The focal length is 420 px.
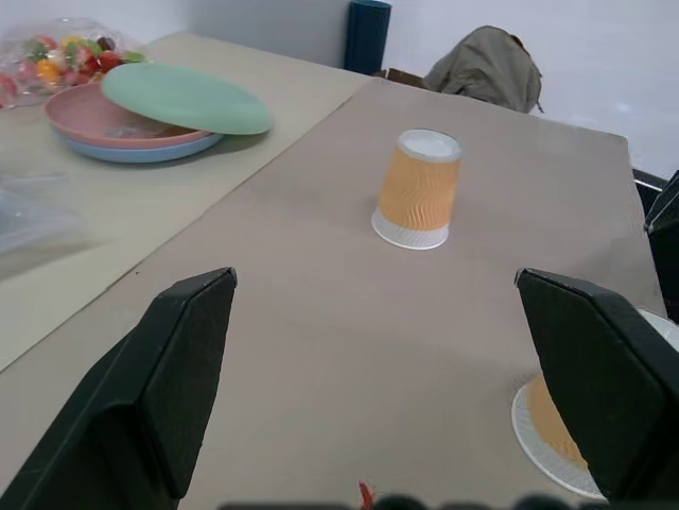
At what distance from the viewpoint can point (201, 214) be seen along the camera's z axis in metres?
0.375

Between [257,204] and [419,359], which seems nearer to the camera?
[419,359]

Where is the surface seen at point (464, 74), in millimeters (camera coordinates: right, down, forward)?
(330, -482, 1102)

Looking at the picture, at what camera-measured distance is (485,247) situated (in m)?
0.377

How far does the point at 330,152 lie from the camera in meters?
0.497

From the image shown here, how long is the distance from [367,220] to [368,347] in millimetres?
149

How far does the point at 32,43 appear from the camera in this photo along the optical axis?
0.506 m

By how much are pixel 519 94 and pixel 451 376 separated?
1.052 meters

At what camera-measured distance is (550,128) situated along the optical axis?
63.7 centimetres

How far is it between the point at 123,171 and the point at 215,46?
0.493 metres

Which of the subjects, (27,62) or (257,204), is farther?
(27,62)

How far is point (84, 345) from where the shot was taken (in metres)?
0.258

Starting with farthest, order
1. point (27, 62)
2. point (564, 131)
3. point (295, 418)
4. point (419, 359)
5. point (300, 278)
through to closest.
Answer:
point (564, 131) > point (27, 62) > point (300, 278) > point (419, 359) > point (295, 418)

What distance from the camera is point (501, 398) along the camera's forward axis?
0.836 ft

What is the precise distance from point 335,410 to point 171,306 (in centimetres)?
18.5

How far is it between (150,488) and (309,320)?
0.227 meters

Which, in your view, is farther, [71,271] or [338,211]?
[338,211]

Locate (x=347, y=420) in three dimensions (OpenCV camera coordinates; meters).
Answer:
(0.004, 0.092, 0.236)

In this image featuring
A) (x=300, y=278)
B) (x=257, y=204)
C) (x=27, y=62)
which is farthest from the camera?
(x=27, y=62)

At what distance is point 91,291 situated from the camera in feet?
0.959

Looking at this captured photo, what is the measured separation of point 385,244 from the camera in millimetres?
366

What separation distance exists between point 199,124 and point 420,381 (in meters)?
0.340

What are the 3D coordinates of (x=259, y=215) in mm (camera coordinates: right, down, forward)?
(-73, -38, 383)
